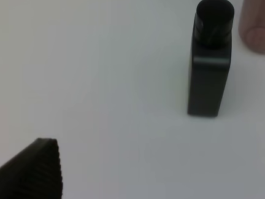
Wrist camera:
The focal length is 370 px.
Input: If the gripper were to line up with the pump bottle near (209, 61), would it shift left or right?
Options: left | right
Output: right
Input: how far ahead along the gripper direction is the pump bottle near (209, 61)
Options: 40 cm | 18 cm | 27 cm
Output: 18 cm
